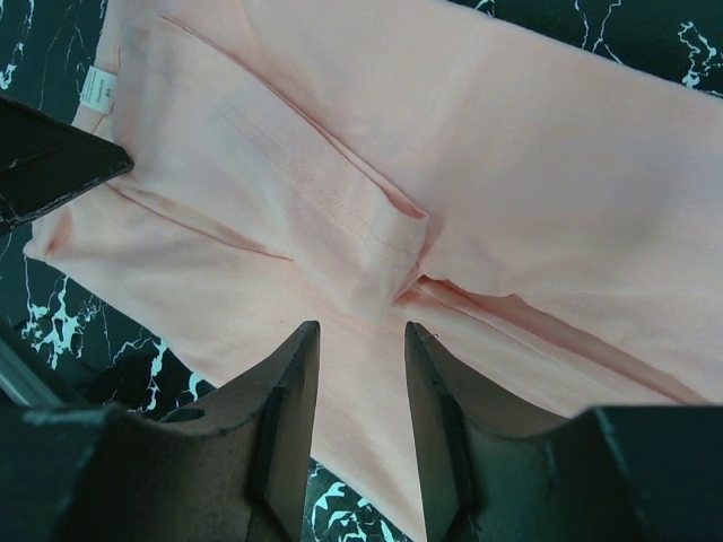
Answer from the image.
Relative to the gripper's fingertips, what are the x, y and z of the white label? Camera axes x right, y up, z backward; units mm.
[-169, 138, -130]
